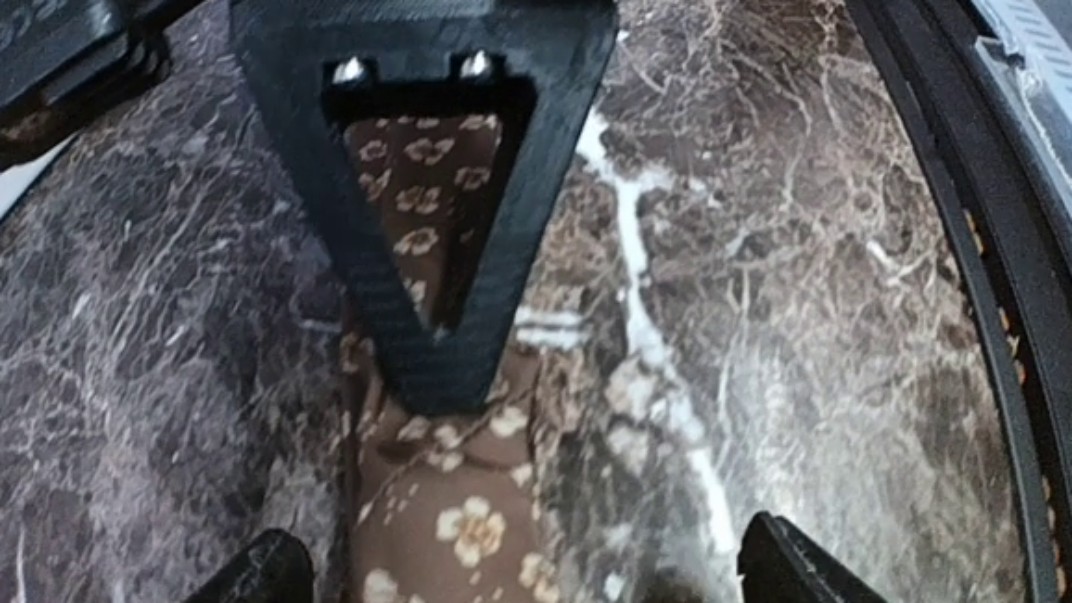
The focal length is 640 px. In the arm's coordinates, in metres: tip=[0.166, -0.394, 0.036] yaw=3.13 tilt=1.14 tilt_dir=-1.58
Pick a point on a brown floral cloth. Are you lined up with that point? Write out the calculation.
Brown floral cloth: pixel (457, 548)
Spot straight below the gripper: (529, 569)
Offset right in the image: about -0.012 m
Offset up in the image: about 0.004 m
Image right, in the arm's axes = (cos(yaw), sin(yaw)) = (cos(3.13), sin(3.13)) = (-1.000, 0.012)
Image up, in the arm's axes = (-sin(yaw), cos(yaw)) = (-0.012, -1.000)
Move = offset right * image right + offset up * image up = -0.012 * (-1.000, 0.012) + 0.004 * (-0.012, -1.000) = (0.012, -0.004) m
New position = tip + move = (0.166, -0.394) + (0.012, -0.004) = (0.178, -0.398) m
Distance to move = sqrt(0.012^2 + (-0.004)^2) = 0.013 m
Lined up (within 0.02 m)? 0.013 < 0.02, so yes
